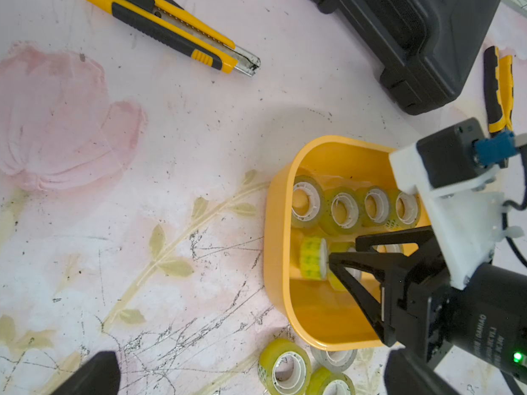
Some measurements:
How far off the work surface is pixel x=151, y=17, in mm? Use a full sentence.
Relative to the work surface, the height of pixel x=151, y=17 is 18 mm.
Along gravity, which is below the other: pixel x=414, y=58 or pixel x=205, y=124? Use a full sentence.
The one that's lower is pixel x=205, y=124.
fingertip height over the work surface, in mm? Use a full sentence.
The fingertips are 161 mm off the work surface.
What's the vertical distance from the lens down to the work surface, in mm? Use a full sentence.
The camera is 253 mm above the work surface.
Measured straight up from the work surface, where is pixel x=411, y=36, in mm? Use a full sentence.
Pixel x=411, y=36 is 48 mm above the work surface.
